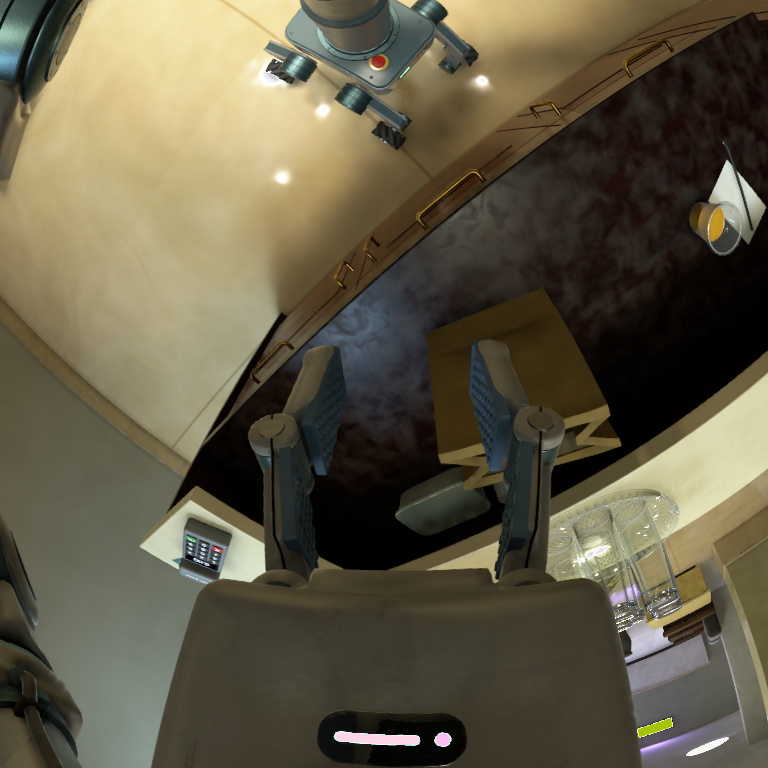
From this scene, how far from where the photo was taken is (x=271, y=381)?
0.724 metres

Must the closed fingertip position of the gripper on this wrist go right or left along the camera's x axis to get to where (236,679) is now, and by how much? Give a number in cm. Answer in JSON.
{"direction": "left", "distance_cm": 2.9}

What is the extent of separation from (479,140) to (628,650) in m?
6.951

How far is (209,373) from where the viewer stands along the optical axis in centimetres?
171.7

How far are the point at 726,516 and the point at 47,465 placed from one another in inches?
210.67

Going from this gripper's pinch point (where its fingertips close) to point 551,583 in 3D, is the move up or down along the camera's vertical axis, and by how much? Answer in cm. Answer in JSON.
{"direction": "down", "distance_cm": 3.1}

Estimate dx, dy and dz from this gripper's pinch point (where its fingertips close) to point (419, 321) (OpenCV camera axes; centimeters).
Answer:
(5.2, -10.9, 49.7)

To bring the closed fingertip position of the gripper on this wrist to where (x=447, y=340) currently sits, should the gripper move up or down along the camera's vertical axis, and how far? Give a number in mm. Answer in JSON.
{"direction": "up", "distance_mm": 73}

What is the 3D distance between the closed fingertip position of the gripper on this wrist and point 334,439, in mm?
32

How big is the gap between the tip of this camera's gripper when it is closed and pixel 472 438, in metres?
0.333

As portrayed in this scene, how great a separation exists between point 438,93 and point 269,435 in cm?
134.4

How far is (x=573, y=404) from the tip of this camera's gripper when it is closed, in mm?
359

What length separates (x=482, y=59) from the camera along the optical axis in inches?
35.24

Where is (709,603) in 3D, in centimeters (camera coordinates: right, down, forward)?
(433.6, 292.4, 302.5)

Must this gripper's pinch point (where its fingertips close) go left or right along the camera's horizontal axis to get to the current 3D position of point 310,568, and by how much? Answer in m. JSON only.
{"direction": "left", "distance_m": 0.027}

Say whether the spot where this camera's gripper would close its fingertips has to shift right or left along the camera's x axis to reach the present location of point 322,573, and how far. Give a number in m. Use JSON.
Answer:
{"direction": "left", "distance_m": 0.019}

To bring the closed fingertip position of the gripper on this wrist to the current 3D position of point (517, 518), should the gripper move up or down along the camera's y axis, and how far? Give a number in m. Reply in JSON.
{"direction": "down", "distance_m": 0.027}

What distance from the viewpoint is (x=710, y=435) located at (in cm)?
38.0

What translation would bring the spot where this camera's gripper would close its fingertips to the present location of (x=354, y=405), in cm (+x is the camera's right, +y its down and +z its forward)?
(-6.7, 4.1, 61.3)

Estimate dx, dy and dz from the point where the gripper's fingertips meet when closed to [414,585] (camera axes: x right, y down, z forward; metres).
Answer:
(-0.003, 0.032, -0.080)
